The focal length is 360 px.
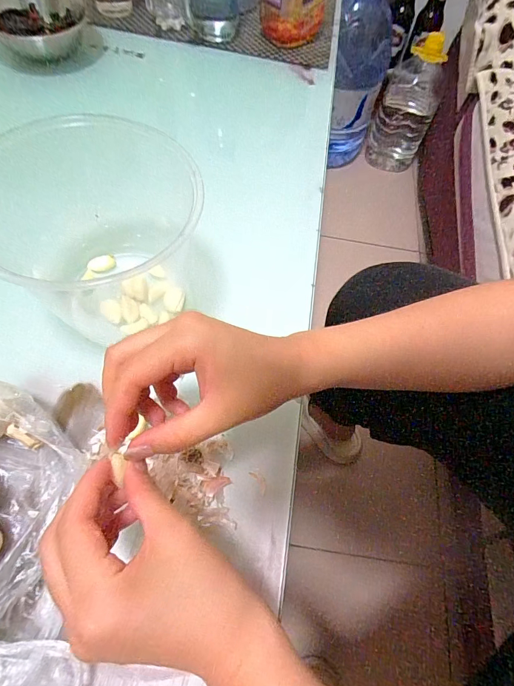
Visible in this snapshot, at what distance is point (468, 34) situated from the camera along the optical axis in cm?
88.9

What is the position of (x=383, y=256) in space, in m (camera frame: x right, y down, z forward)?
(0.374, -0.249, 1.078)

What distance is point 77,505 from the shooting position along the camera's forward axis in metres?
0.175

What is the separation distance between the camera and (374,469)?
734mm

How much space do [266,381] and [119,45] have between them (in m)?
0.652

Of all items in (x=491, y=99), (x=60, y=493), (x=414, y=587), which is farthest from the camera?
(x=491, y=99)

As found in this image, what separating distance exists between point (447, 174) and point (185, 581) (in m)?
1.179

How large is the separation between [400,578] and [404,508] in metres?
0.124

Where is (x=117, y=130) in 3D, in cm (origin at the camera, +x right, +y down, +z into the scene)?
(-25.2, -38.2, 68.5)

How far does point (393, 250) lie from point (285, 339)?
980 mm

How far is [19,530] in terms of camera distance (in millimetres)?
263

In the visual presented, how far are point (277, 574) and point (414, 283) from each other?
1.023 ft

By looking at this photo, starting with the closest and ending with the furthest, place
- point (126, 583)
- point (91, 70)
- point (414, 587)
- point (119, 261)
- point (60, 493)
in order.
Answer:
point (126, 583), point (60, 493), point (119, 261), point (91, 70), point (414, 587)

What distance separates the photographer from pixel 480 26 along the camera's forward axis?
815 millimetres

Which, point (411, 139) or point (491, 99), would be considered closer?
point (491, 99)

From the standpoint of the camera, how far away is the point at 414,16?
1098 mm

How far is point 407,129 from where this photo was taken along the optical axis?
3.684ft

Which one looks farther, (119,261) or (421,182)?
(421,182)

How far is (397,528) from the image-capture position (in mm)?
693

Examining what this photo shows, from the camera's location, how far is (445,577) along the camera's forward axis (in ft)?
2.115

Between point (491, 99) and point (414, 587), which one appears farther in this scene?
point (491, 99)

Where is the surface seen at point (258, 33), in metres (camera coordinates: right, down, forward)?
(0.003, -0.506, 0.628)

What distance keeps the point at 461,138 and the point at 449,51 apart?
296 mm
